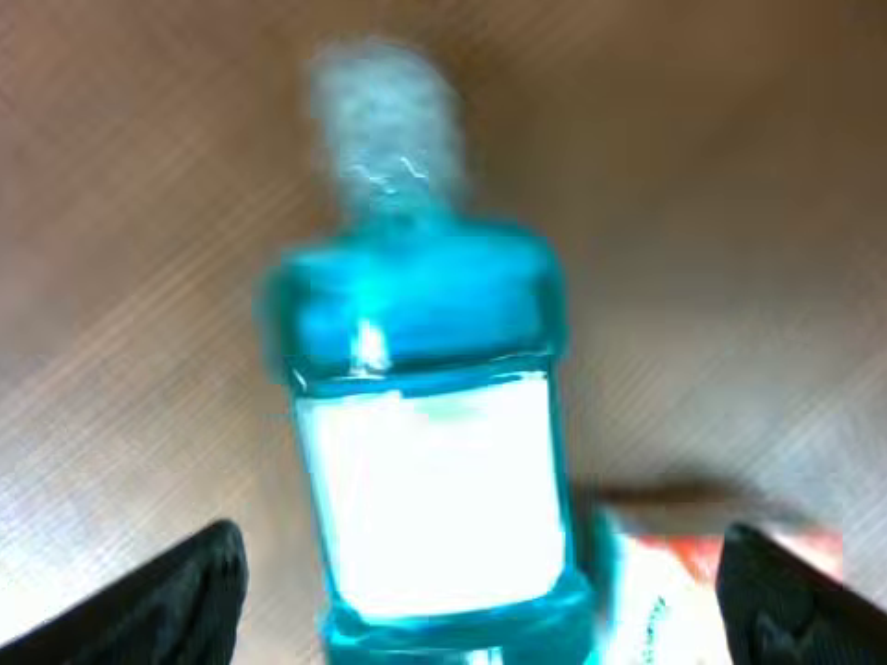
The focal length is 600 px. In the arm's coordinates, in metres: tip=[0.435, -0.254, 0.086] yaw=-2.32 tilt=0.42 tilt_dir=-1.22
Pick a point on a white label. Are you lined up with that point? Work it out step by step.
White label: pixel (435, 488)
Where the gripper would land: (439, 460)
Error right in the image: about -0.001 m
Error up in the image: about -0.006 m
Image right, in the arm's axes = (cos(yaw), sin(yaw)) = (cos(-2.32), sin(-2.32)) = (-0.681, -0.732)
Image up, in the arm's axes = (-sin(yaw), cos(yaw)) = (0.732, -0.681)
Move = error right * image right + error up * image up = -0.001 * (-0.681, -0.732) + (-0.006) * (0.732, -0.681) = (-0.004, 0.005) m
New position = tip + move = (0.435, -0.254) + (-0.004, 0.005) = (0.431, -0.249) m
Length of the move = sqrt((-0.004)^2 + 0.005^2) = 0.006 m
Lined up (within 0.02 m)? 0.006 < 0.02, so yes
